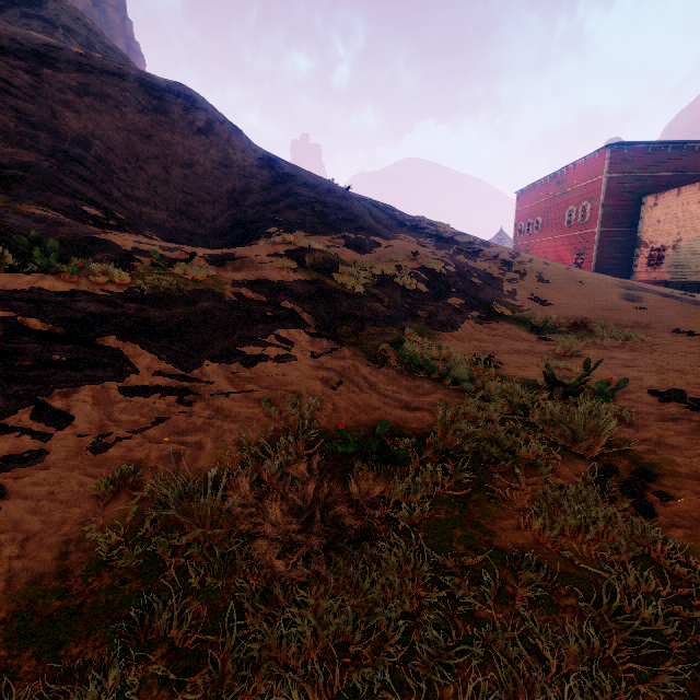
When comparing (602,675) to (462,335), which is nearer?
(602,675)

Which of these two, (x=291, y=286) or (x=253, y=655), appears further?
(x=291, y=286)

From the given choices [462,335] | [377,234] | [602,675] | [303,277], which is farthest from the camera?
[377,234]

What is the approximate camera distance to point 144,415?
3.40 m

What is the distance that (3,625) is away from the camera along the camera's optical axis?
5.80ft

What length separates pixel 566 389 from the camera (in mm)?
4703

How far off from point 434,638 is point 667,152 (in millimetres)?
38414

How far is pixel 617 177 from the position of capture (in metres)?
27.3

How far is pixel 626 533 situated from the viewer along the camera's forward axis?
91.8 inches

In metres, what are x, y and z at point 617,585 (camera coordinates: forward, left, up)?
(1.85, -1.42, -1.25)

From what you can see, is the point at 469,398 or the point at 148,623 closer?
the point at 148,623

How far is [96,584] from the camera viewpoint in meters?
2.02

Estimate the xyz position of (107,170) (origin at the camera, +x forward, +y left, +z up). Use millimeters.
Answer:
(10414, 7208, 5353)

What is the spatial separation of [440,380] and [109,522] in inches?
178

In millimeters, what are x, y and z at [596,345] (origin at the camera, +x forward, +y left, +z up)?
(8469, -5968, 119)

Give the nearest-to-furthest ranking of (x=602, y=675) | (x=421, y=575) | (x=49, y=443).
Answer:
1. (x=602, y=675)
2. (x=421, y=575)
3. (x=49, y=443)

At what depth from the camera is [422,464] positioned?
335 centimetres

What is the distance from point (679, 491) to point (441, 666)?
2.62 metres

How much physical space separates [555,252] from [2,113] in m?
38.6

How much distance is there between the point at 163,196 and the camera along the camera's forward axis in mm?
11906

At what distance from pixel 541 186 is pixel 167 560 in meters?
44.5

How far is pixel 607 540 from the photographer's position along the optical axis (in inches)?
93.3

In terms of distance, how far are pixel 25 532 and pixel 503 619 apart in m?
2.90
